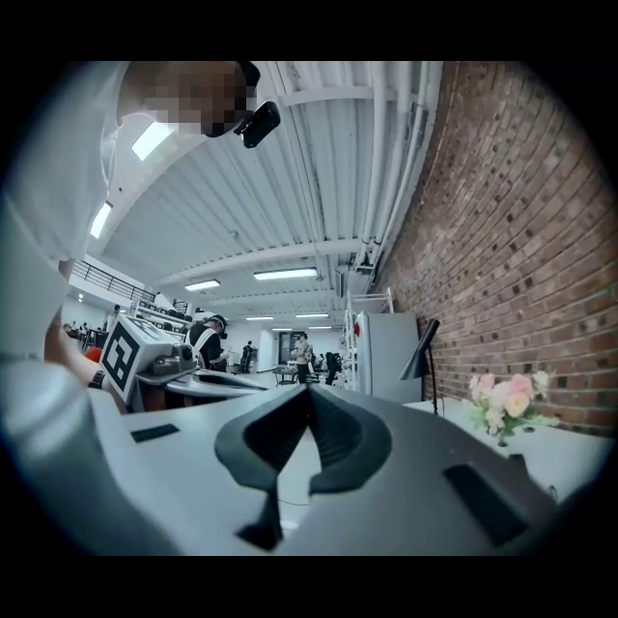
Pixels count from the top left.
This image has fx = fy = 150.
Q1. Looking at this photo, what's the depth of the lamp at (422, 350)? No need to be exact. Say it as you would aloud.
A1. Fifty-two centimetres.

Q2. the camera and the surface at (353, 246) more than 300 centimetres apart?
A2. No.

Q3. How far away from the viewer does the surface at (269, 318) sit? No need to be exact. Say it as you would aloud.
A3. Four hundred fifty-two centimetres.

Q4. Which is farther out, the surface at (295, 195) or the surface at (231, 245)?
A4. The surface at (231, 245).

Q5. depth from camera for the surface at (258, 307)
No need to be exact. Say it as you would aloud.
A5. Four hundred fifty-one centimetres.

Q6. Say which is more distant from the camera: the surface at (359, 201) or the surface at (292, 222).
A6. The surface at (292, 222).

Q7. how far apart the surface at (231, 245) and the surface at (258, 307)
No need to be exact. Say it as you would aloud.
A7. Two hundred forty-six centimetres.

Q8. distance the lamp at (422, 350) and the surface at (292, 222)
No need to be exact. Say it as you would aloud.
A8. Two hundred seventeen centimetres.

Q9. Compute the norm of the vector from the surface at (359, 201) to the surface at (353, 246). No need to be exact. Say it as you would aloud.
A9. Seventy-one centimetres.

